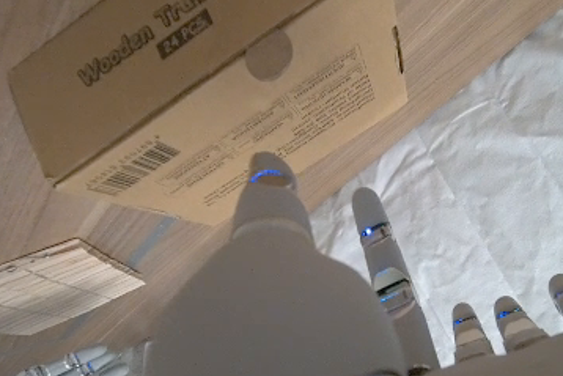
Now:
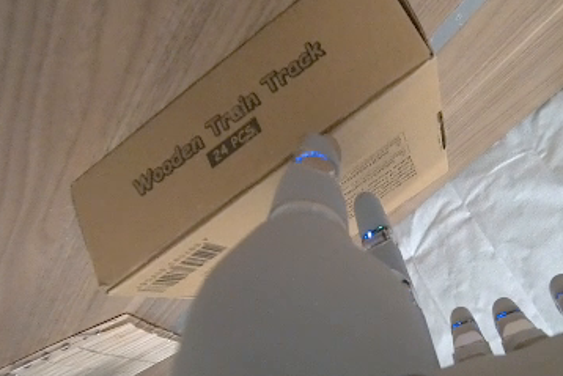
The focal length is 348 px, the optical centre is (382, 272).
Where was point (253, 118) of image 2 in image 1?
[204, 10]
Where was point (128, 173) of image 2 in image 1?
[72, 63]
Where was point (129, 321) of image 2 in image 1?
[81, 247]
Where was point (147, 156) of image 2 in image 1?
[91, 45]
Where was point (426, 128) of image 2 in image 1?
[382, 43]
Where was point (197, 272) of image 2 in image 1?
[150, 178]
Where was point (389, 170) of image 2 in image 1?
[346, 88]
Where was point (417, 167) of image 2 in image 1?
[375, 90]
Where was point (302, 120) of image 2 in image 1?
[255, 14]
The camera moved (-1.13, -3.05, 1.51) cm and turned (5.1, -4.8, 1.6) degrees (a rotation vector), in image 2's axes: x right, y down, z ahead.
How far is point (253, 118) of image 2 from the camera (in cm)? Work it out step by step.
Match in image 1: (204, 10)
Lens distortion: small, but non-square pixels can throw off triangulation
Depth by eye ≈ 17.6 cm
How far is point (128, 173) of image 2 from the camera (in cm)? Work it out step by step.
Match in image 1: (72, 63)
Lens distortion: small, but non-square pixels can throw off triangulation
Depth by eye ≈ 19.0 cm
